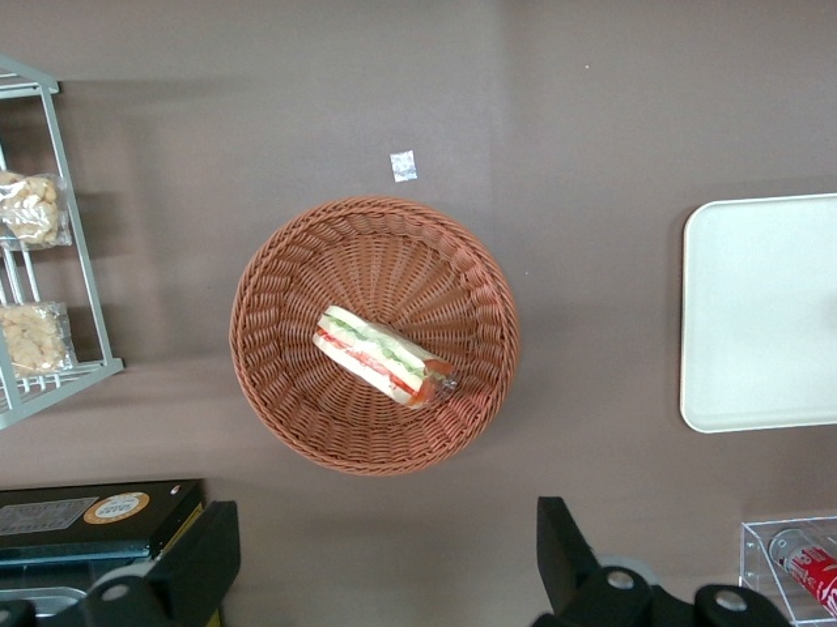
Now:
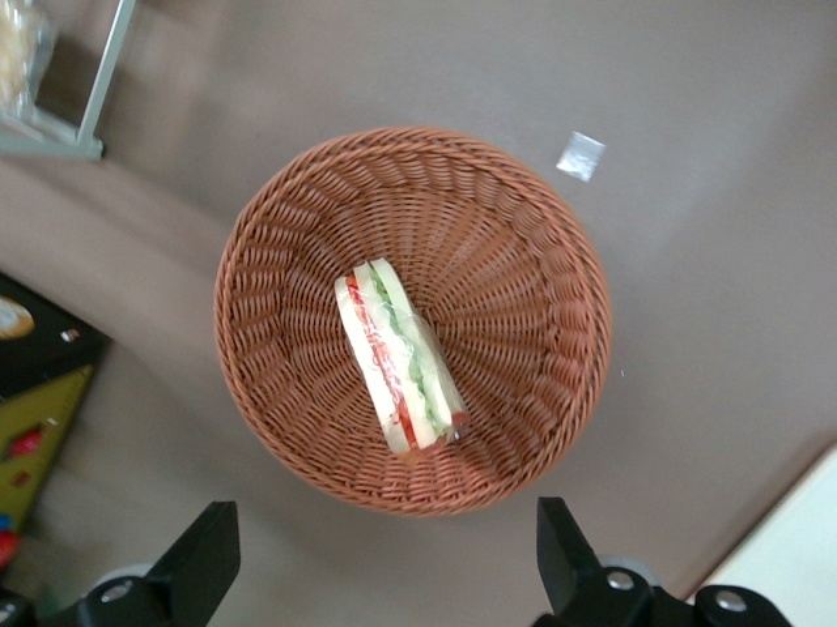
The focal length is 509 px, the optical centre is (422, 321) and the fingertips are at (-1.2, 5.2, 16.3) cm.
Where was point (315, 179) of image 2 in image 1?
[258, 287]
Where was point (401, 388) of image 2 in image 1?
[385, 367]
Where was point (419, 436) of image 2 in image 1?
[412, 386]
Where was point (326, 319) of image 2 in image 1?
[324, 367]
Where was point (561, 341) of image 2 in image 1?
[470, 279]
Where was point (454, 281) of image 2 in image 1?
[382, 289]
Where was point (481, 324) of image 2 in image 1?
[417, 303]
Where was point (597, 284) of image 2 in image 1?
[461, 232]
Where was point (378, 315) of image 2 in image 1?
[348, 338]
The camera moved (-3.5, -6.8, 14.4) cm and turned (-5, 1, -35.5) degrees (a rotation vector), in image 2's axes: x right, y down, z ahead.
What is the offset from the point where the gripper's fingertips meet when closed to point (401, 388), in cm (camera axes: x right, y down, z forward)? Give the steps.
In image 1: (385, 367)
Lens distortion: small
Corrected for the turn = (385, 367) rotated by (5, -1, 35.5) degrees = (370, 293)
Parallax in y = 293 - 388 = -95 px
Pixels from centre = 293 - 321 = -28 px
Depth = (focal length * move down - pixels from centre * move ahead) / parallax = (509 * (-6.8) - (-28) * 14.4) / (-95) = (-3461.2 - (-403.2)) / (-95) = -3058 / (-95) = 32.2 cm
Right of the camera = (x - centre x) * depth / focal length = (401 - 422) * 32.2 / 509 = -1.3 cm
Down from the camera = (y - centre y) * depth / focal length = (388 - 321) * 32.2 / 509 = 4.2 cm
From the fingertips = (right, down, depth) - fingertips = (-1.3, 4.2, 32.2) - (-1.2, 5.2, 16.3) = (-0.1, -1.0, 15.9) cm
Between the fingers? no
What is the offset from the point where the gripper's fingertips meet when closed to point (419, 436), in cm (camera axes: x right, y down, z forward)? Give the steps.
In image 1: (412, 386)
Lens distortion: small
Corrected for the turn = (412, 386) rotated by (5, -1, 35.5) degrees = (381, 324)
Parallax in y = 324 - 436 = -112 px
Pixels from centre = 324 - 321 = 3 px
Depth = (focal length * move down - pixels from centre * move ahead) / parallax = (509 * (-6.8) - 3 * 14.4) / (-112) = (-3461.2 - 43.2) / (-112) = -3504.4 / (-112) = 31.3 cm
Right of the camera = (x - centre x) * depth / focal length = (419 - 422) * 31.3 / 509 = -0.2 cm
Down from the camera = (y - centre y) * depth / focal length = (436 - 321) * 31.3 / 509 = 7.1 cm
From the fingertips = (right, down, depth) - fingertips = (-0.2, 7.1, 31.3) - (-1.2, 5.2, 16.3) = (1.0, 1.9, 15.0) cm
Between the fingers? no
